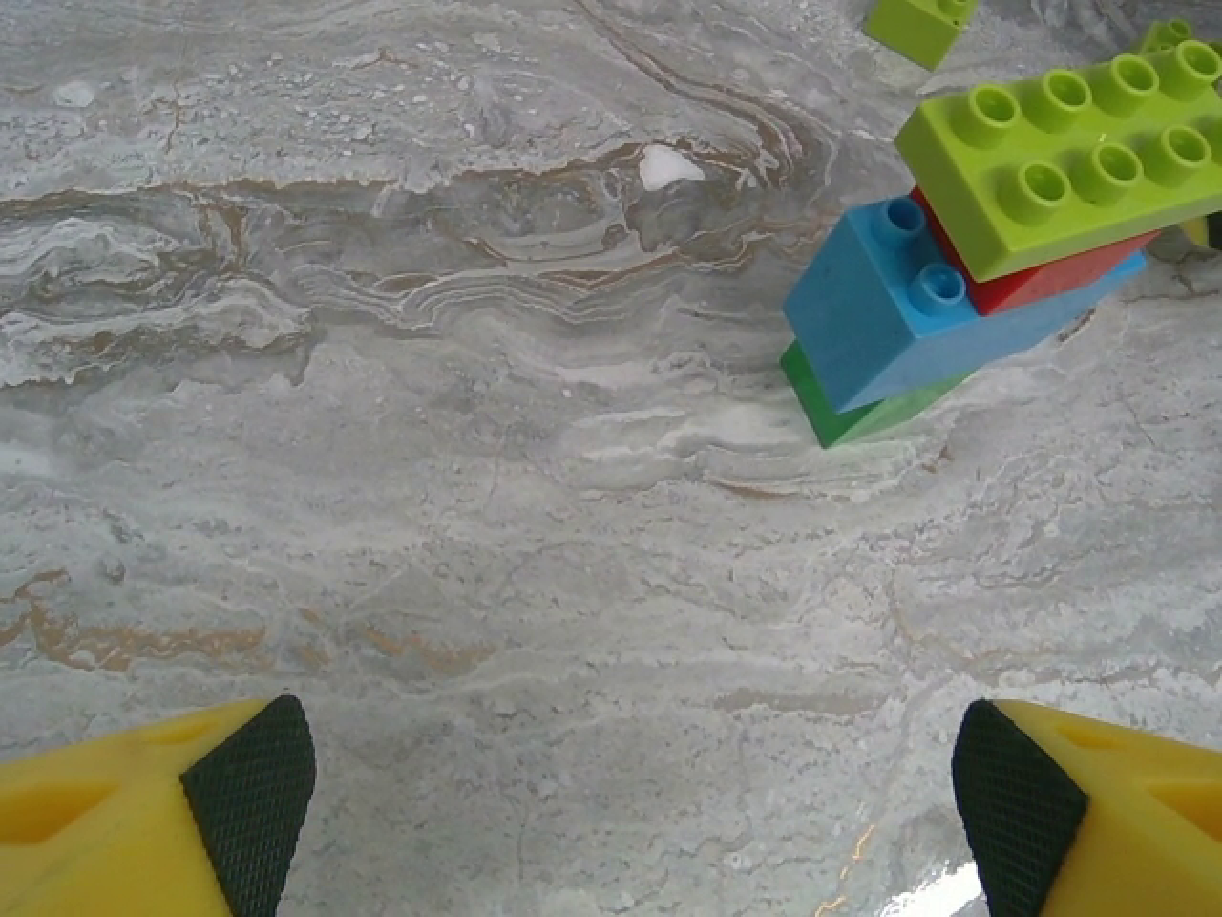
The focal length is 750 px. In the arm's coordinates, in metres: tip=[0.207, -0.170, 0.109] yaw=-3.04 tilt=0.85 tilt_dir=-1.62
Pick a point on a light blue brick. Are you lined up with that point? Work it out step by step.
Light blue brick: pixel (884, 319)
Where the gripper would land if lowered straight down: (564, 753)
Offset right in the picture ≈ 0.057 m
Offset up in the picture ≈ 0.082 m
Picture right, in the arm's axes = (cos(yaw), sin(yaw)) = (cos(-3.04), sin(-3.04)) = (-0.995, -0.101)
Picture up, in the arm's axes = (-sin(yaw), cos(yaw)) = (0.101, -0.995)
Move = offset right × picture right + offset up × picture up = 0.057 × (-0.995, -0.101) + 0.082 × (0.101, -0.995) = (-0.048, -0.087) m
New position = tip + move = (0.207, -0.170) + (-0.048, -0.087) = (0.159, -0.257) m
Distance to move = √((-0.048)² + (-0.087)²) = 0.099 m
Lined up (within 0.02 m)? 0.099 ≥ 0.02, so no
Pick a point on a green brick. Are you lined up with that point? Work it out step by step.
Green brick: pixel (919, 29)
Where the gripper would land if lowered straight down: (564, 753)
Offset right in the picture ≈ 0.121 m
Offset up in the picture ≈ 0.247 m
Picture right, in the arm's axes = (cos(yaw), sin(yaw)) = (cos(-3.04), sin(-3.04)) = (-0.995, -0.101)
Picture up, in the arm's axes = (-sin(yaw), cos(yaw)) = (0.101, -0.995)
Move = offset right × picture right + offset up × picture up = 0.121 × (-0.995, -0.101) + 0.247 × (0.101, -0.995) = (-0.095, -0.258) m
New position = tip + move = (0.207, -0.170) + (-0.095, -0.258) = (0.112, -0.428) m
Distance to move = √((-0.095)² + (-0.258)²) = 0.275 m
Lined up (within 0.02 m)? 0.275 ≥ 0.02, so no
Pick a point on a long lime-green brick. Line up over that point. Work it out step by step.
Long lime-green brick: pixel (1003, 161)
Where the gripper would land if lowered straight down: (564, 753)
Offset right in the picture ≈ 0.061 m
Offset up in the picture ≈ 0.090 m
Picture right, in the arm's axes = (cos(yaw), sin(yaw)) = (cos(-3.04), sin(-3.04)) = (-0.995, -0.101)
Picture up, in the arm's axes = (-sin(yaw), cos(yaw)) = (0.101, -0.995)
Move = offset right × picture right + offset up × picture up = 0.061 × (-0.995, -0.101) + 0.090 × (0.101, -0.995) = (-0.052, -0.096) m
New position = tip + move = (0.207, -0.170) + (-0.052, -0.096) = (0.155, -0.266) m
Distance to move = √((-0.052)² + (-0.096)²) = 0.109 m
Lined up already (within 0.02 m)? 0.109 ≥ 0.02, so no
